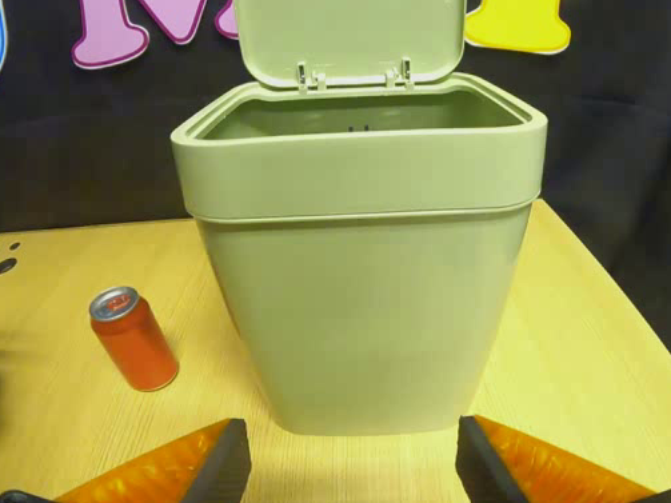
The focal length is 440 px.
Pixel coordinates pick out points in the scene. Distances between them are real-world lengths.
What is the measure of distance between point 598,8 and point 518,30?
0.128 metres

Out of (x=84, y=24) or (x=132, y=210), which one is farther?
(x=132, y=210)

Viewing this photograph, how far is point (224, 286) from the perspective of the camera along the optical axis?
242 millimetres

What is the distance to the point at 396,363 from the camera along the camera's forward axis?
10.47 inches

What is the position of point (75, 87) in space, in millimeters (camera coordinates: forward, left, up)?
(475, 366, 258)

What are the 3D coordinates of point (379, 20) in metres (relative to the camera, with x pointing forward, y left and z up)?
(0.296, -0.034, 0.210)

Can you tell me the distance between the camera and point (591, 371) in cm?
35.1

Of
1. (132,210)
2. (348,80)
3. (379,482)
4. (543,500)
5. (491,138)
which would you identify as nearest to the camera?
(543,500)

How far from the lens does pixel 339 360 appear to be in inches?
10.48

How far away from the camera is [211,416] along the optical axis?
0.366 meters

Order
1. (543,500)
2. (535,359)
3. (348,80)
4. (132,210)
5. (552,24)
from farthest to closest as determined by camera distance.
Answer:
(132,210) > (552,24) > (535,359) > (348,80) > (543,500)

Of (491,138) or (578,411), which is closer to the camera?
(491,138)

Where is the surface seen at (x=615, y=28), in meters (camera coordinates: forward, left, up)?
(0.400, -0.370, 0.335)

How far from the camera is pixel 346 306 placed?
23.3 cm

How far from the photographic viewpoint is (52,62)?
436 mm

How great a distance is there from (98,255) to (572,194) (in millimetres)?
788

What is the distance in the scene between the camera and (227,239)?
0.209 m

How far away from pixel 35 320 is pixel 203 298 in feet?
0.888

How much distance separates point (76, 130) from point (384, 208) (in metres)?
0.565

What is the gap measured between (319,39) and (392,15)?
64 millimetres

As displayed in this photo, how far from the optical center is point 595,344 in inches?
14.92

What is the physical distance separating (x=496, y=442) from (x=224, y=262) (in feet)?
0.537

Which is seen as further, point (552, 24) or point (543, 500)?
point (552, 24)
